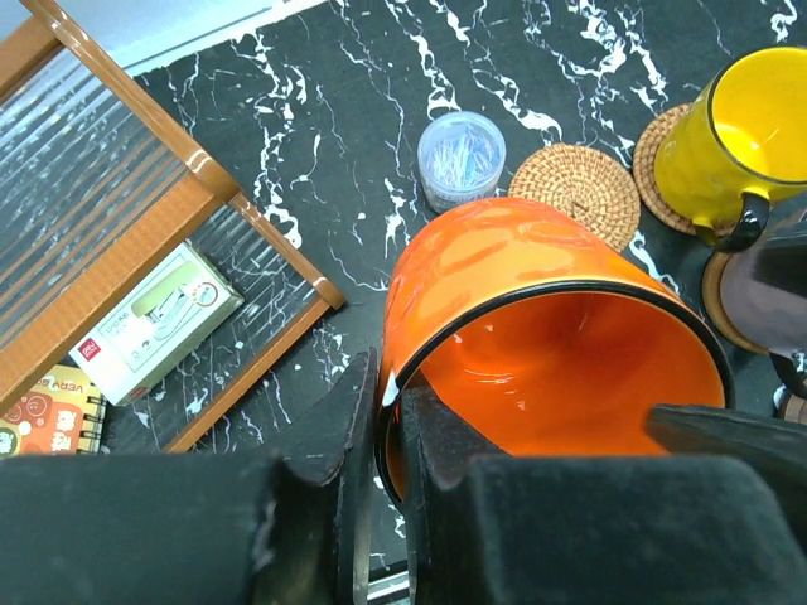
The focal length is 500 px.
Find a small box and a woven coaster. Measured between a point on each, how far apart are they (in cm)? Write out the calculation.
Small box: at (178, 305), depth ~ 33.9 cm
Woven coaster: at (581, 182), depth ~ 37.2 cm
Difference across the image ~ 30.5 cm
Depth difference = 37.2 - 33.9 = 3.3 cm
Straight-line distance = sqrt(difference across the image**2 + depth difference**2) = sqrt(30.5**2 + 3.3**2) = 30.7 cm
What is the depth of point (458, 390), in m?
0.179
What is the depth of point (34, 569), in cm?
3.0
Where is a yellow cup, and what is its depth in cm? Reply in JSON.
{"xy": [733, 158], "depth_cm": 27.9}
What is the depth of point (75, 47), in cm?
21.9
